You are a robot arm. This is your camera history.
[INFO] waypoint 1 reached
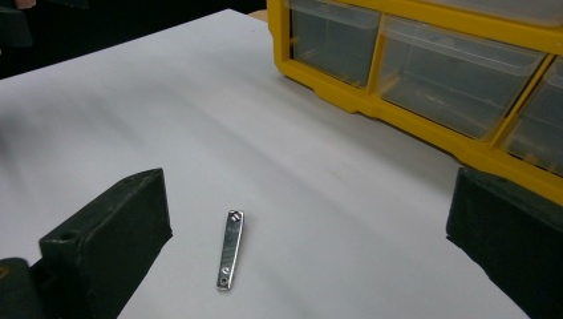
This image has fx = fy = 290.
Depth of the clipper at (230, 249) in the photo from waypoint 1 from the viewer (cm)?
20.2 cm
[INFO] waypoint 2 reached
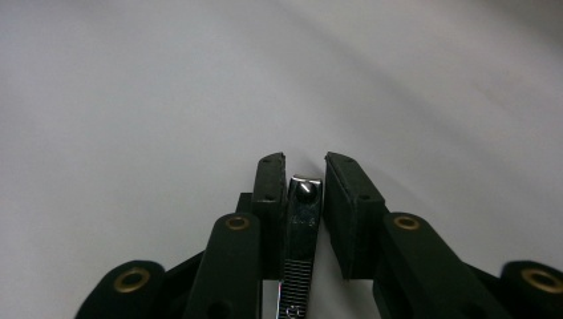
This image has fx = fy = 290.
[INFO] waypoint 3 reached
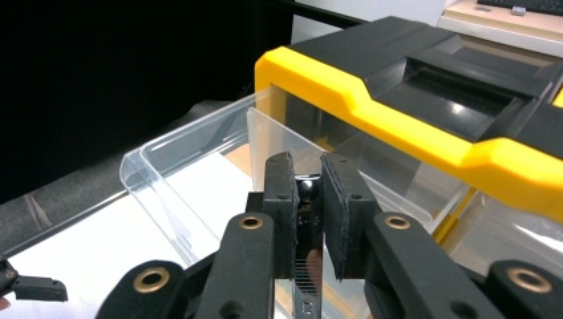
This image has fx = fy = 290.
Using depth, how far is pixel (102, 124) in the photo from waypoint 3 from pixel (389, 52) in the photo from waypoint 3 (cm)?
150.5 cm
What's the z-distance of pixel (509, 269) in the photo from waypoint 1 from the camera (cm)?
7.0 cm
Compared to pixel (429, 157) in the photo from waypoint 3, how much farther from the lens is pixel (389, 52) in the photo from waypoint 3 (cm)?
6.0 cm
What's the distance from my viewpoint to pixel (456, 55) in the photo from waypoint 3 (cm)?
20.2 cm
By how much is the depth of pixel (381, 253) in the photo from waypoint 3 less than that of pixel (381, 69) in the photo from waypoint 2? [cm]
6.9 cm
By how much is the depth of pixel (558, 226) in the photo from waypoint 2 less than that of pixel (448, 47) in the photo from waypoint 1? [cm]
11.6 cm
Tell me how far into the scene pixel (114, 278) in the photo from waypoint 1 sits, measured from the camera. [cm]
6.8 cm
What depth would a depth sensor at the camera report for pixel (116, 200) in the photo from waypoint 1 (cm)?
7.2 cm
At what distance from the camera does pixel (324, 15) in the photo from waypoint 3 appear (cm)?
115.1 cm
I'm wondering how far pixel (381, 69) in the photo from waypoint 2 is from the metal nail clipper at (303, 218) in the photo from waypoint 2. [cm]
8.5 cm
